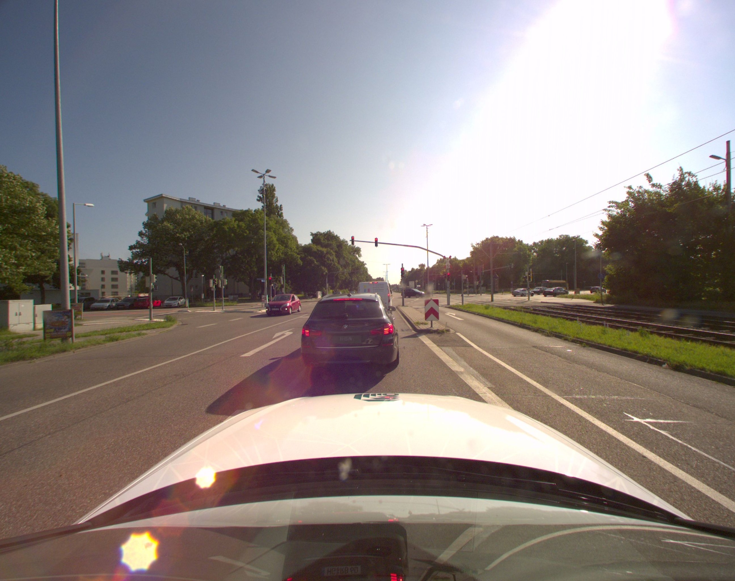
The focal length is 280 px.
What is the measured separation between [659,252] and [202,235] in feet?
193

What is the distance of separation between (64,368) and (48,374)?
512mm

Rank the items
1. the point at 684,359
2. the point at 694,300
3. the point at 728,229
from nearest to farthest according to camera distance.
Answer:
the point at 684,359, the point at 728,229, the point at 694,300

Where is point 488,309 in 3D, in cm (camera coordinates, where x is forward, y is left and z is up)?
(1797, -758, -135)

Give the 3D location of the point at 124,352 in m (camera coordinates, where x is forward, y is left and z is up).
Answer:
(7.90, 7.12, -1.81)

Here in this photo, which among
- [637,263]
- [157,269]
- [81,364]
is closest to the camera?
[81,364]

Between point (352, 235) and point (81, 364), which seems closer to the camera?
point (81, 364)

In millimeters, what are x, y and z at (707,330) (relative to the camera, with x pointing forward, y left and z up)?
(10343, -12574, -1530)

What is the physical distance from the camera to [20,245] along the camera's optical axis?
1884cm

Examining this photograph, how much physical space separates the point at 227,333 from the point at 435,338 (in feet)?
26.3

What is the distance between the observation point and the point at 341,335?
15.6 ft

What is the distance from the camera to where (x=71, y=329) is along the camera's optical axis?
8.92 m

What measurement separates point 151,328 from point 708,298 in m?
35.1

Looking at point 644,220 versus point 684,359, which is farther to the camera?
point 644,220

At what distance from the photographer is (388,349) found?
467 cm

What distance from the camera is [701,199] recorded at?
19592 millimetres

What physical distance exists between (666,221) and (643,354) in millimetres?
23330

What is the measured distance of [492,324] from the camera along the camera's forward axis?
1170cm

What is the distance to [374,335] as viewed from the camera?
4666mm

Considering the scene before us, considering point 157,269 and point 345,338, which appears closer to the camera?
point 345,338

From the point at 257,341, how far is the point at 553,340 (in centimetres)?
910

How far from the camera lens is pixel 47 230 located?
71.3 feet

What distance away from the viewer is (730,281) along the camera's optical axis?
18.1 m
